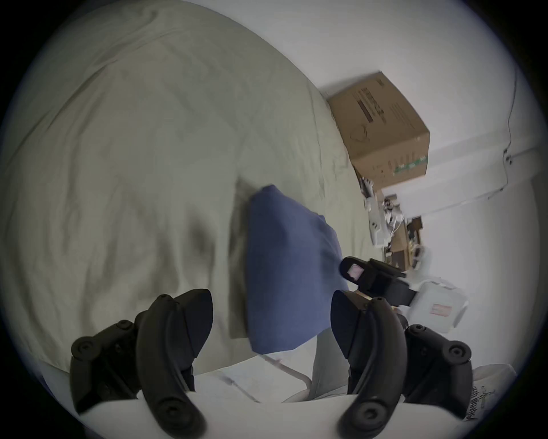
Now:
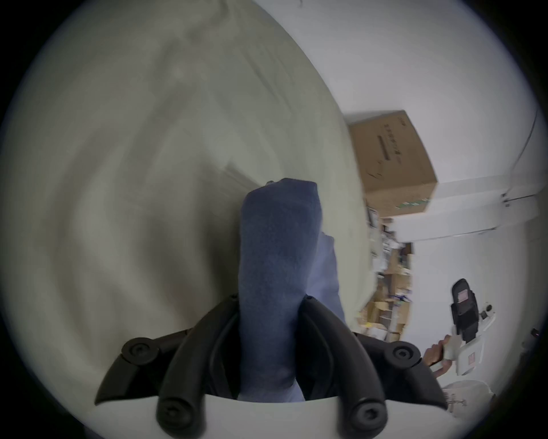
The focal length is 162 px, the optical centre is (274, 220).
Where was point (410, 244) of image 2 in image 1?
[420, 219]
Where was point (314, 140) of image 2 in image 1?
[248, 87]
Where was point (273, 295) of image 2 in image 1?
moved
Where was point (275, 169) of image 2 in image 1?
[167, 100]
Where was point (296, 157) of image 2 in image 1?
[208, 94]
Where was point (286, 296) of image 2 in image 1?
moved
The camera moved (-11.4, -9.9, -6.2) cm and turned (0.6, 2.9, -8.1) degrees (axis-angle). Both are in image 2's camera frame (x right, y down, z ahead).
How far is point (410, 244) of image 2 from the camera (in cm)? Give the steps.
In image 1: (420, 219)
Lens distortion: too large to triangulate
Depth ≈ 230.6 cm
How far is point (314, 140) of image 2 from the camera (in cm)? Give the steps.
In image 1: (248, 87)
Lens distortion: too large to triangulate
Depth ≈ 31.7 cm
